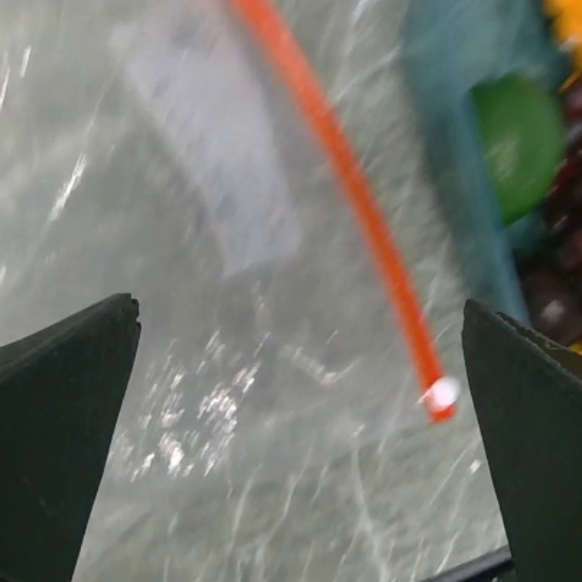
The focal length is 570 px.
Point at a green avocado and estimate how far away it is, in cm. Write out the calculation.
Location: (520, 120)
Opposite edges: (510, 75), (538, 203)
Span in the image = √((538 − 510)² + (203 − 75)²) = 131 px
Actual span ≈ 7.2 cm
Distance = focal length × actual span / span in the image = 570 × 7.2 / 131 = 31.3 cm
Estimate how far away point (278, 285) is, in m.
0.312
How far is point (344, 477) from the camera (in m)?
0.346
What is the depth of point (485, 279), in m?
0.314
